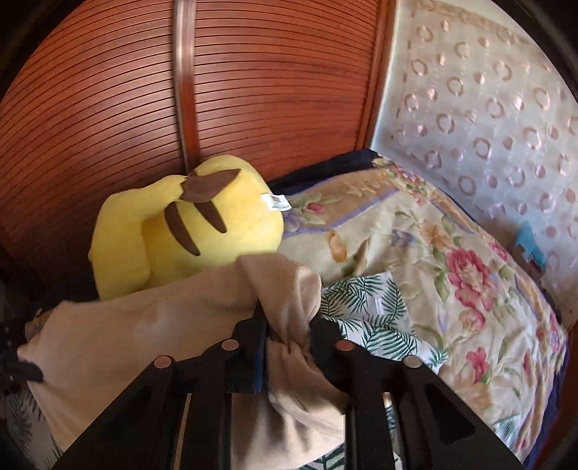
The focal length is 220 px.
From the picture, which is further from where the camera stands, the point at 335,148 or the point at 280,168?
the point at 335,148

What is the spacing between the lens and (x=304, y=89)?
1.941ft

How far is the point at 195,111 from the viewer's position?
45.6 centimetres

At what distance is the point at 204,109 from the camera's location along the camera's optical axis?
0.466 m

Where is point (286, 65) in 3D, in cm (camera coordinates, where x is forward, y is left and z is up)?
(49.4, 0.2, 52.9)

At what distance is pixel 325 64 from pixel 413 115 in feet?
2.743

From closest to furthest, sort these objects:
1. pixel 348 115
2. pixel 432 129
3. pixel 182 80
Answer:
pixel 182 80
pixel 348 115
pixel 432 129

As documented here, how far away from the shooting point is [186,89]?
1.307 feet

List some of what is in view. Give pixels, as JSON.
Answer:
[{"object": "floral blanket", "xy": [452, 260]}, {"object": "beige garment", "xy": [126, 333]}]

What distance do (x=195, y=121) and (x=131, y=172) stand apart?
223 millimetres

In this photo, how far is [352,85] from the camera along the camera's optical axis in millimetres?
709

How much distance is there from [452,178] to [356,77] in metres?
0.840

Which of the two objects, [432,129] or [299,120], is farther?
[432,129]

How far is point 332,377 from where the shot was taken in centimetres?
7.2

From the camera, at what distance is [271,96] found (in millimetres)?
547

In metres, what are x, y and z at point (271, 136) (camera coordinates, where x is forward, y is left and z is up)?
(0.651, 0.051, 0.353)

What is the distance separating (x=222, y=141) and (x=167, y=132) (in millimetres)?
163

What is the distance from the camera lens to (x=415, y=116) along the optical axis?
104.2cm
